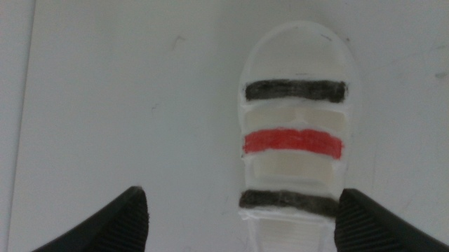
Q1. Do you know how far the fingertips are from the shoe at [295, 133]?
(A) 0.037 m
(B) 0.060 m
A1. A

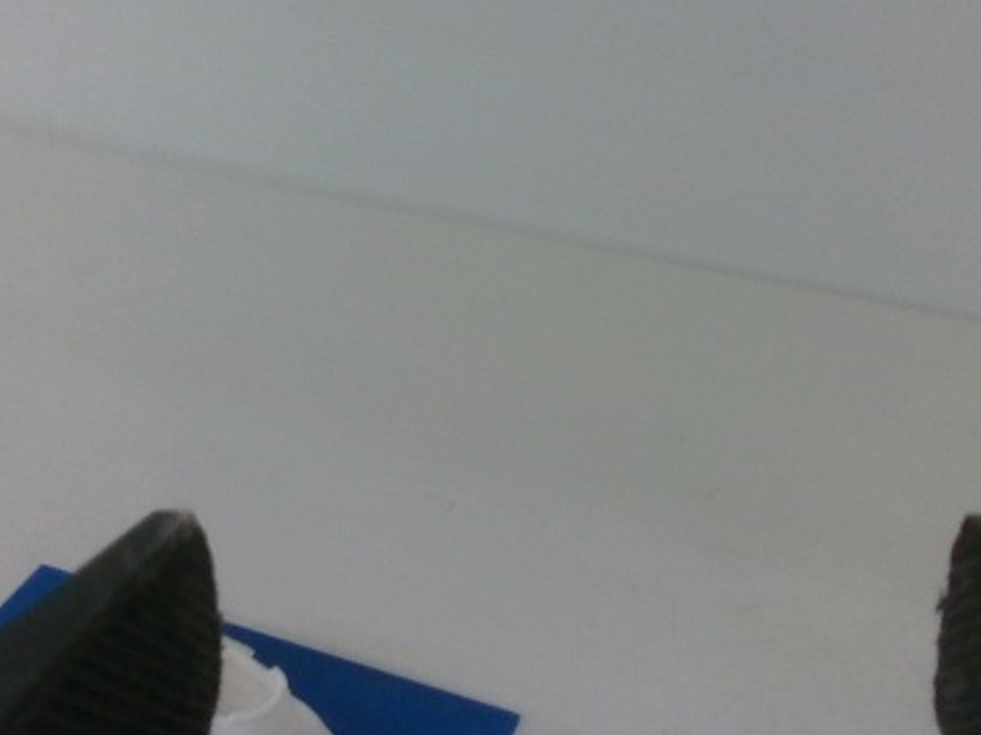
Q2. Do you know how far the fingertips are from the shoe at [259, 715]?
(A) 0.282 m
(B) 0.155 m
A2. A

